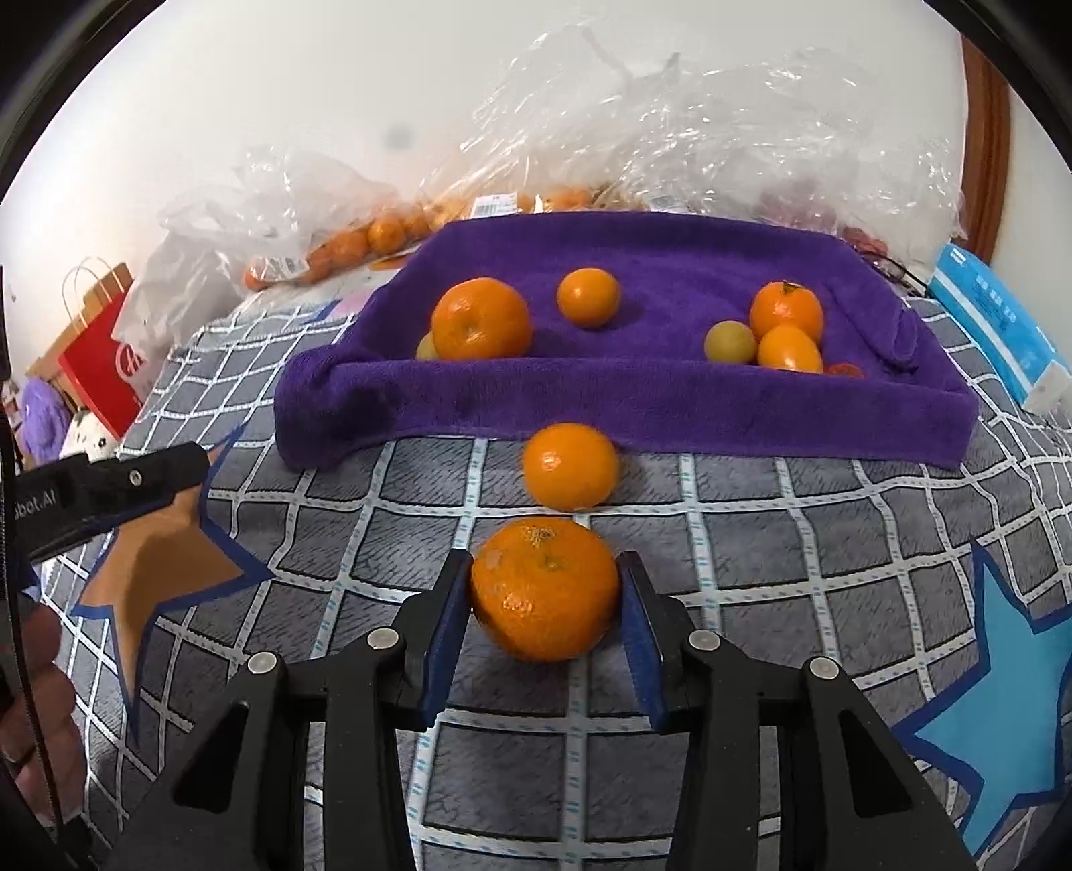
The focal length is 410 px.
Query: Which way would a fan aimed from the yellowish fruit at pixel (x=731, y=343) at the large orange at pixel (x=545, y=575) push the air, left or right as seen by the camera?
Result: left
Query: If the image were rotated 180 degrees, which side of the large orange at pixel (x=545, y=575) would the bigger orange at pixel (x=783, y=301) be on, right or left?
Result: left
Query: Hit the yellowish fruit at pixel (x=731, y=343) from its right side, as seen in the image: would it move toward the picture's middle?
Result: yes
